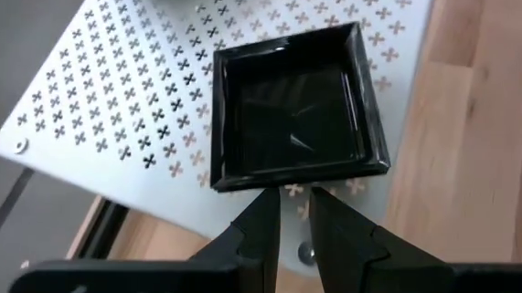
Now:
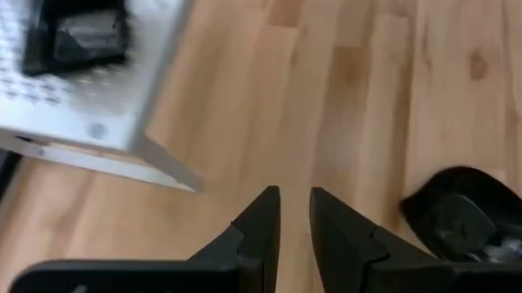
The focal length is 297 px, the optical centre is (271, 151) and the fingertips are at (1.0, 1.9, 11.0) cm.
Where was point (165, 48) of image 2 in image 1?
[400, 132]
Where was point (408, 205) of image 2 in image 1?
out of view
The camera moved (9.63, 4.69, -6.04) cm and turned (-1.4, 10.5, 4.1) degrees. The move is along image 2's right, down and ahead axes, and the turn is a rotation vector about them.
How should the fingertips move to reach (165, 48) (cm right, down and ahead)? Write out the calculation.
Same point in image 1: (400, 132)
Lens distortion: small
With the camera's turn undone = (400, 132) rotated by (1.4, -10.5, -4.1) degrees = (338, 119)
Shift in x = 338 − 165 = 173 px
Pixels from centre = 338 − 271 = 67 px
Depth = (focal length × move right − pixels from centre × move ahead) ÷ shift = (297 × 9.63 − 67 × (-6.04)) ÷ 173 = (2860.11 − (-404.68)) ÷ 173 = 3264.79 ÷ 173 = 18.9 cm
Right of the camera = (x − centre x) × depth ÷ focal length = (165 − 271) × 18.9 ÷ 297 = -6.7 cm
Down from the camera = (y − centre y) × depth ÷ focal length = (48 − 151) × 18.9 ÷ 297 = -6.6 cm
Offset = (right, down, depth) − fingertips = (-6.7, -6.6, 18.9) − (1.0, 1.9, 11.0) = (-7.7, -8.5, 7.9) cm
Between the fingers? no
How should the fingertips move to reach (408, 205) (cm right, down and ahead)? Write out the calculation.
Same point in image 1: out of view, so can't triangulate
Depth ≈ 25.3 cm
Right of the camera = (x − centre x) × depth ÷ focal length = (408 − 271) × 25.3 ÷ 297 = 11.7 cm
Down from the camera = (y − centre y) × depth ÷ focal length = (205 − 151) × 25.3 ÷ 297 = 4.6 cm
Offset = (right, down, depth) − fingertips = (11.7, 4.6, 25.3) − (1.0, 1.9, 11.0) = (10.7, 2.7, 14.3) cm
Between the fingers? no
